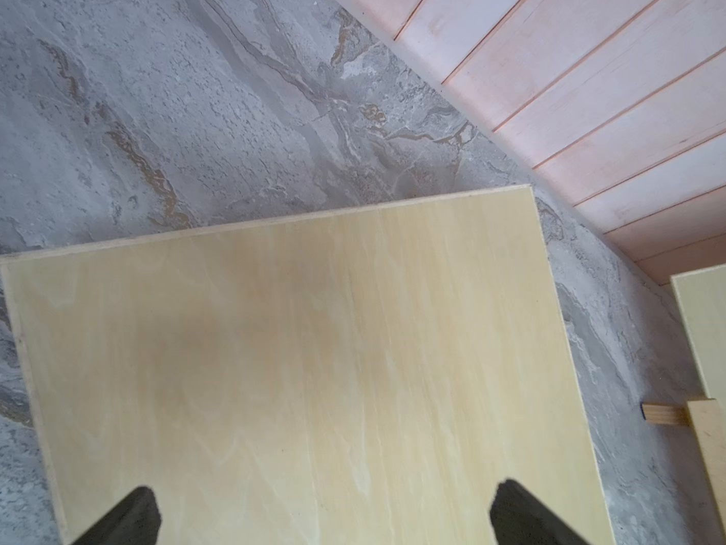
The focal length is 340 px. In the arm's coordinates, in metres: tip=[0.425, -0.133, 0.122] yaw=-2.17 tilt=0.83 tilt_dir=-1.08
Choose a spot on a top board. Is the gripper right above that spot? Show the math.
Top board: pixel (319, 373)
Going straight down, the gripper lands at: (253, 454)
Error right in the picture: about 0.029 m
Error up in the picture: about 0.036 m
Picture right, in the arm's axes = (cos(yaw), sin(yaw)) = (cos(-2.17), sin(-2.17)) = (-0.564, -0.826)
Picture up, in the arm's axes = (-sin(yaw), cos(yaw)) = (0.826, -0.564)
Move = error right * picture right + error up * picture up = 0.029 * (-0.564, -0.826) + 0.036 * (0.826, -0.564) = (0.013, -0.044) m
New position = tip + move = (0.425, -0.133) + (0.013, -0.044) = (0.438, -0.177) m
Length of the move = sqrt(0.013^2 + (-0.044)^2) = 0.046 m
Lined up (within 0.02 m)? 0.046 >= 0.02, so no
